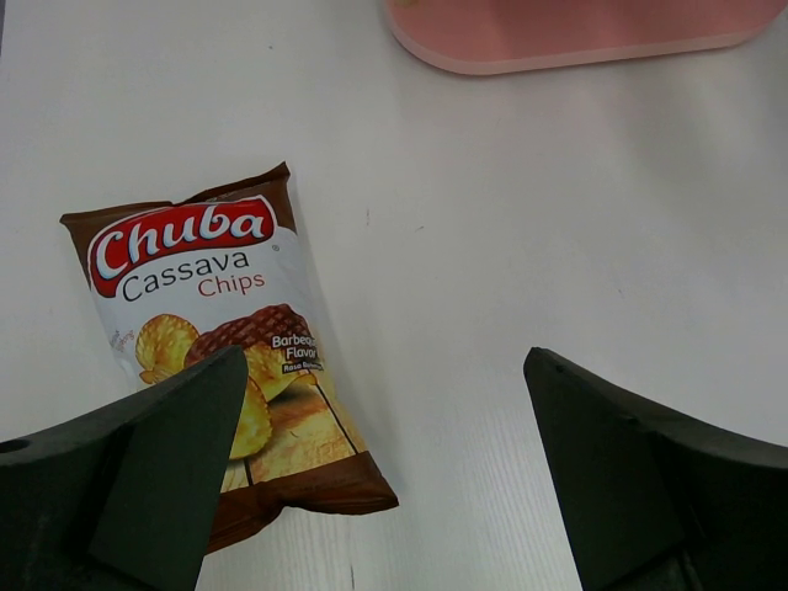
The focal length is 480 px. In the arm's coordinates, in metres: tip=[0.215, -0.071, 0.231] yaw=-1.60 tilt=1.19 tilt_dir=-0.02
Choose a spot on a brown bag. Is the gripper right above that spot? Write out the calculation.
Brown bag: at (256, 326)
Where the gripper would land: (395, 419)
Error right in the picture ≈ -0.088 m
Error up in the picture ≈ 0.050 m
Picture right, in the arm's axes = (cos(yaw), sin(yaw)) = (cos(-1.60), sin(-1.60)) = (-0.029, -1.000)
Picture up, in the arm's axes = (-sin(yaw), cos(yaw)) = (1.000, -0.029)
Move = error right × picture right + error up × picture up = -0.088 × (-0.029, -1.000) + 0.050 × (1.000, -0.029) = (0.053, 0.087) m
Target = tip + move = (0.215, -0.071) + (0.053, 0.087) = (0.268, 0.016) m
Length of the move = √(0.053² + 0.087²) = 0.102 m
Lined up (within 0.02 m)? 0.102 ≥ 0.02, so no
